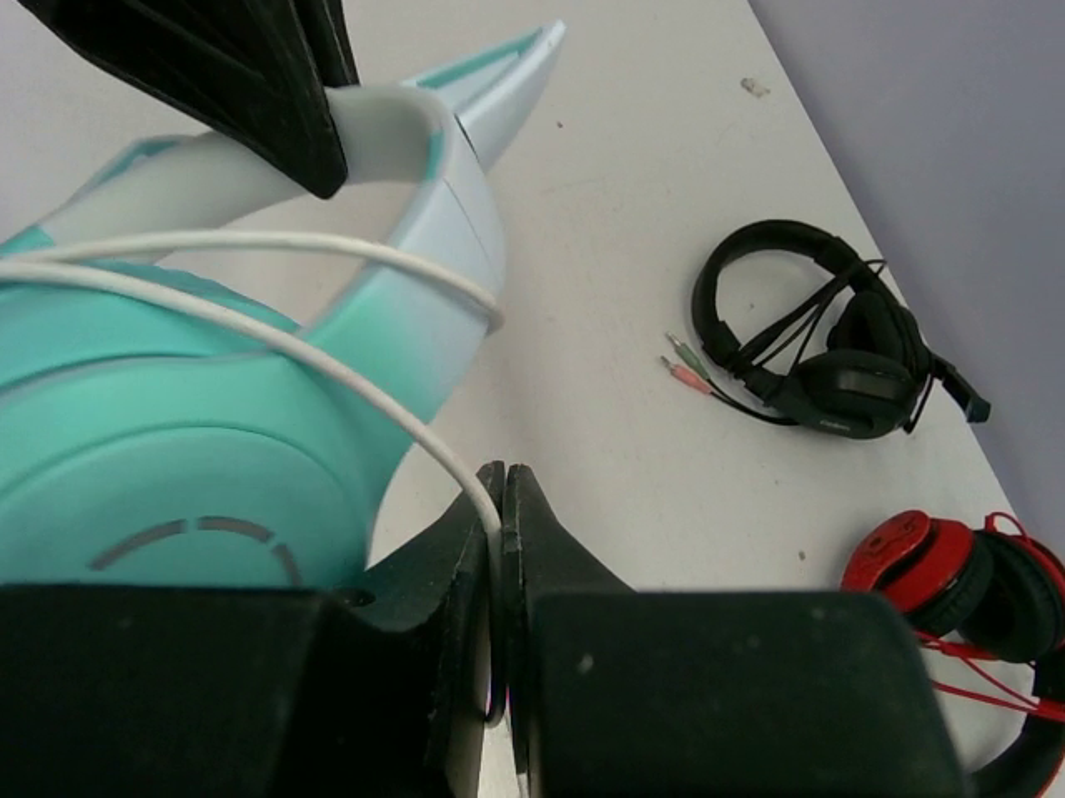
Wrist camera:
Q: If you swept your eyes up from the bottom edge of the picture, which of the red headphones at pixel (985,582) or the black headphones at pixel (859,389) would you come to first?
A: the red headphones
Q: If the picture were mirrored vertically, on which side of the black headphones at pixel (859,389) would the ear cup at pixel (1019,622) show up, right or left?
A: right
Q: With y measured upward from the image's bottom edge, is the y of the ear cup at pixel (1019,622) greater than the y of the black headphones at pixel (859,389)?
A: no
Q: If this photo is mirrored horizontally, which side of the black headphones at pixel (859,389) will the ear cup at pixel (1019,622) be on, right or left?
A: left
Q: If the red headphones at pixel (985,582) were slid straight up to the top edge of the photo, would it still be in the right half?
A: yes
